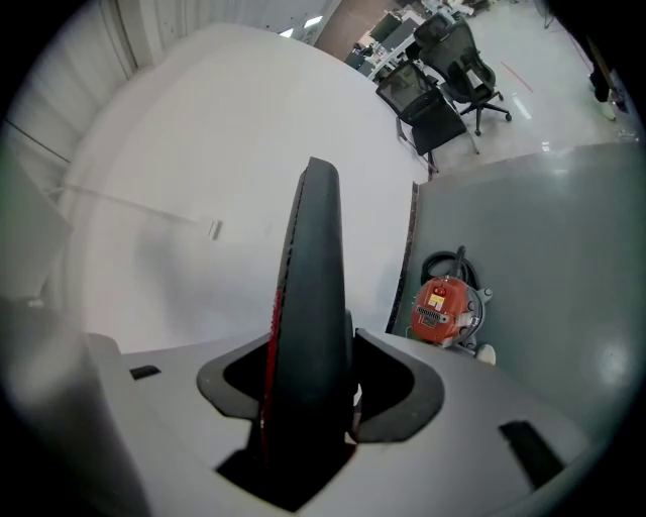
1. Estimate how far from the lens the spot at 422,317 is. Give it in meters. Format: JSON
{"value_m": 0.566}
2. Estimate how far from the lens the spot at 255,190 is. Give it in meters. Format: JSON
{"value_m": 0.664}
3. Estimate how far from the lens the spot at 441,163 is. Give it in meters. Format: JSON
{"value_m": 1.283}
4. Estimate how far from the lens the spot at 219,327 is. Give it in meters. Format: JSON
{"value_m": 0.607}
